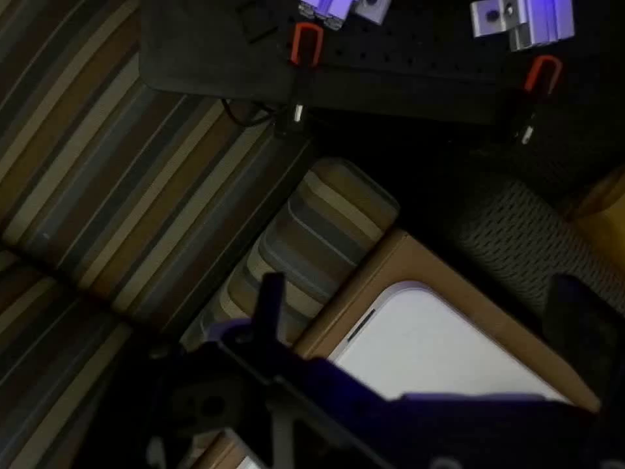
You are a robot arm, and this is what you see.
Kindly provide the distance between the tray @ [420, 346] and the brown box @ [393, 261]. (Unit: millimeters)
118 millimeters
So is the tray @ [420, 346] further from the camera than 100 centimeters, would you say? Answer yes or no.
no
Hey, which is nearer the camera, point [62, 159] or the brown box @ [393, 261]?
Closer: the brown box @ [393, 261]
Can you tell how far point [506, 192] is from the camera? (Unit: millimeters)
Roughly 666 millimeters from the viewpoint.
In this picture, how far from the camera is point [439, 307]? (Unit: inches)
Its depth is about 24.4 inches.
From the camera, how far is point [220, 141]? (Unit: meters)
Its depth is about 0.810 meters.
